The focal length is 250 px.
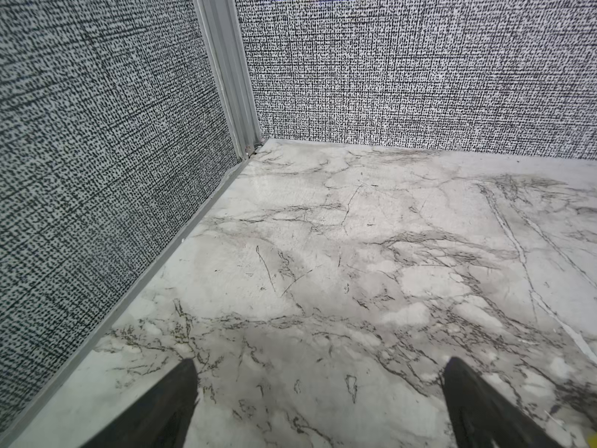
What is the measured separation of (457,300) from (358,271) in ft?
0.283

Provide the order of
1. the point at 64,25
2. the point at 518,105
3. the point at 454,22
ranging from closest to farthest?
the point at 64,25
the point at 454,22
the point at 518,105

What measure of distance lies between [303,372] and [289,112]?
0.410 metres

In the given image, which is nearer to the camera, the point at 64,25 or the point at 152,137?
the point at 64,25

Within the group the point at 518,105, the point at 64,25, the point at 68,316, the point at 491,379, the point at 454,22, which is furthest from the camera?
the point at 518,105

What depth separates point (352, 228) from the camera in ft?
0.913

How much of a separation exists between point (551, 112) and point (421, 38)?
0.703ft

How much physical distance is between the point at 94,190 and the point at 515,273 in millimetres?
422

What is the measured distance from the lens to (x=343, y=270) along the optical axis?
239 millimetres

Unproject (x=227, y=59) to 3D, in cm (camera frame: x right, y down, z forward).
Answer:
(-11.3, -24.8, 42.0)

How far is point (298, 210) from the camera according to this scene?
1.022 ft

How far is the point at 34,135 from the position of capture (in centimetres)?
23.3

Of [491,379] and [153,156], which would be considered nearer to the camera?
[491,379]

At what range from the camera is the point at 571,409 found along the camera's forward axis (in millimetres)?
141

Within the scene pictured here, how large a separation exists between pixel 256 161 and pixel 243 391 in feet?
1.017

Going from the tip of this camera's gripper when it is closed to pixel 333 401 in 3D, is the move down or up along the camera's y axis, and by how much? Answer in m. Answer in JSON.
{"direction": "down", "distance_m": 0.059}

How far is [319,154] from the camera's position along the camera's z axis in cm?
40.6

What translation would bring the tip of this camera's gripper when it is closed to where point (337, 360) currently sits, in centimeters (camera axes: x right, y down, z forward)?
(2.3, 4.2, 9.0)

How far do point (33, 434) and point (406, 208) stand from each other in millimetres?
358

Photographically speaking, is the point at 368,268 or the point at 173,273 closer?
the point at 368,268

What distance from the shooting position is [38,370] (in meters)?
0.248

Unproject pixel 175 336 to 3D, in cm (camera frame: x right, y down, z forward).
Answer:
(-10.1, 8.8, 21.3)

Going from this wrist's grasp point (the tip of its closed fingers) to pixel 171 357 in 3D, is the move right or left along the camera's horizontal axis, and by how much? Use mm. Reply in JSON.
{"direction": "left", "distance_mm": 105}

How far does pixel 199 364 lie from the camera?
19.5cm

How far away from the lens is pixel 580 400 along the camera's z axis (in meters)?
0.144

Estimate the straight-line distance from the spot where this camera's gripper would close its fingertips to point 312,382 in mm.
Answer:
97

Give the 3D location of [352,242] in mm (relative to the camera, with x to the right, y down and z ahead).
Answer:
(59, 19, 264)
